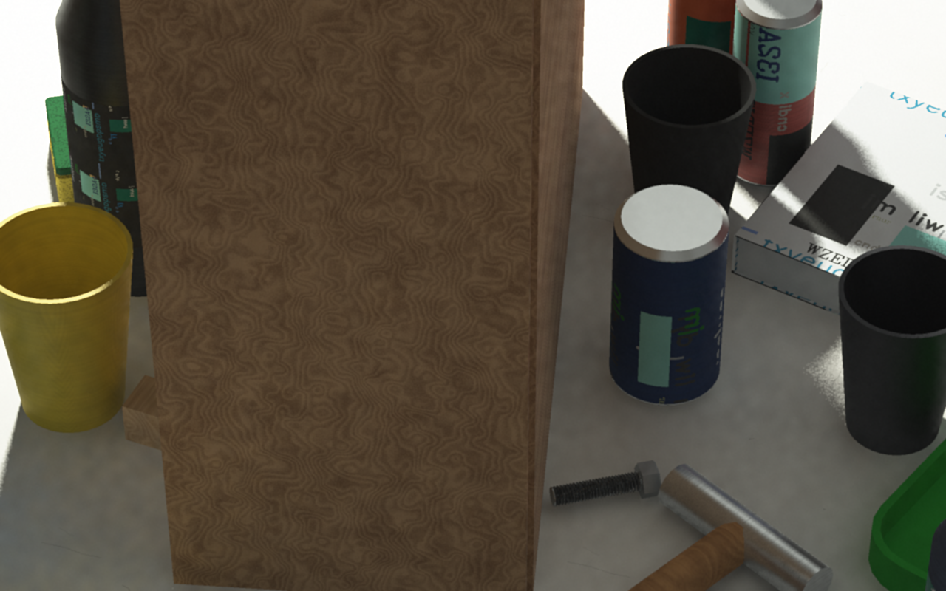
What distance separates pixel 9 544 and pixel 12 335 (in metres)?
0.12

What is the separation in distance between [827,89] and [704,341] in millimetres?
313

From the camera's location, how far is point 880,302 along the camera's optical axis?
1.94m

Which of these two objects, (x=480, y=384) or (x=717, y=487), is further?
(x=717, y=487)

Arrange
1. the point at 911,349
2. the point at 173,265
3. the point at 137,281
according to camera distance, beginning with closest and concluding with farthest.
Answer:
the point at 173,265, the point at 911,349, the point at 137,281

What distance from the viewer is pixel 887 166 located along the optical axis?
2.09m

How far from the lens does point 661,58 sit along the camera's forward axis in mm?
2061

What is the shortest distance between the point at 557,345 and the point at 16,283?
1.068ft

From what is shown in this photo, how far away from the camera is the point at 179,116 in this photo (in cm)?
163.9

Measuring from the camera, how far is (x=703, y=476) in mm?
1896

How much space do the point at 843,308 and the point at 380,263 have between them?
321 millimetres

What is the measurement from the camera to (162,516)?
190.7 centimetres

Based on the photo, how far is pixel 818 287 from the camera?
2.03m

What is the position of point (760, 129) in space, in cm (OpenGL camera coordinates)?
(18.0, 10.4, -208.5)

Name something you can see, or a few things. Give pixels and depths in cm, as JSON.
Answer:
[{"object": "cup", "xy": [894, 347], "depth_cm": 187.1}]

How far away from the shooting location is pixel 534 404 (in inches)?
69.31

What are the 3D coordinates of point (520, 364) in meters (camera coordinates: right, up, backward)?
(0.025, -0.036, -1.732)

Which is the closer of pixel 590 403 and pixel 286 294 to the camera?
pixel 286 294
